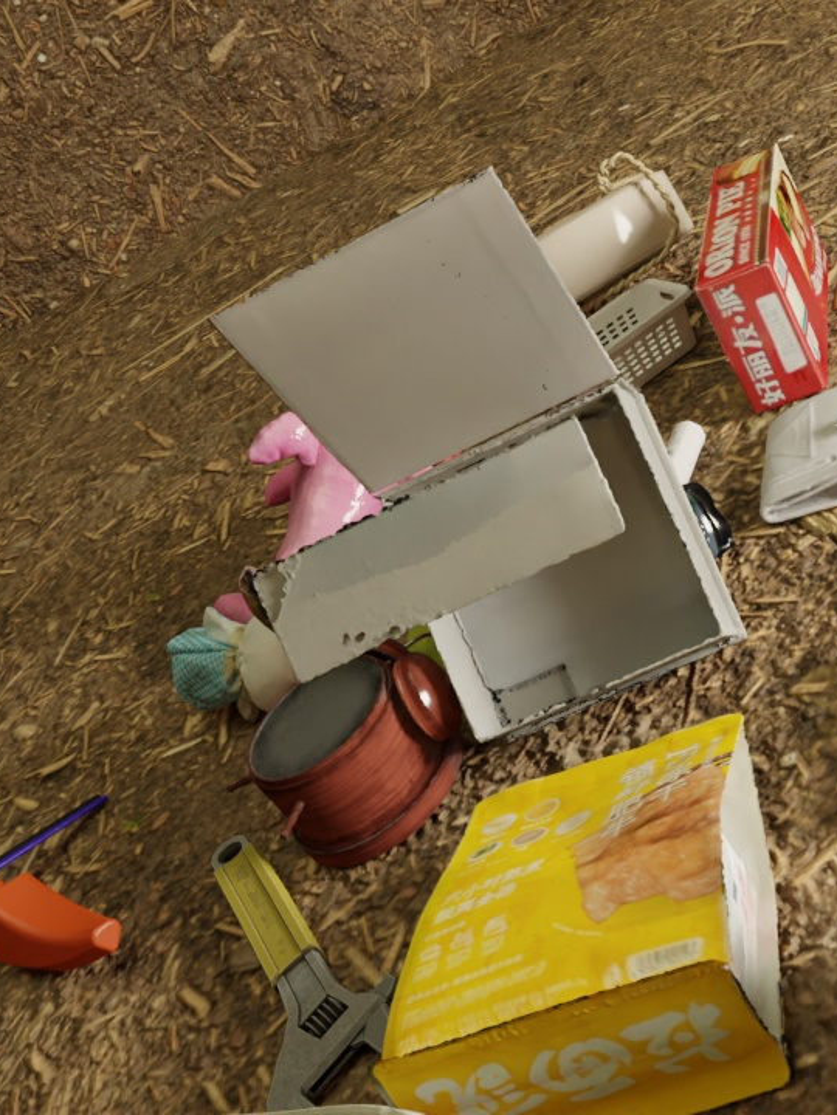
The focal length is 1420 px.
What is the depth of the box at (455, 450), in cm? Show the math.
Opposite edges: (490, 168), (485, 740)
True size ~ 31.3 cm
Apparent size = sqrt((490 - 485)**2 + (740 - 168)**2) = 572 px
Depth = focal length * true size / apparent size = 1420 * 31.3 / 572 = 77.7 cm
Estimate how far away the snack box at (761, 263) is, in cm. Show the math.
Opposite edges: (718, 167), (819, 392)
True size ~ 19.1 cm
Apparent size = sqrt((819 - 718)**2 + (392 - 167)**2) = 247 px
Depth = focal length * true size / apparent size = 1420 * 19.1 / 247 = 109.8 cm
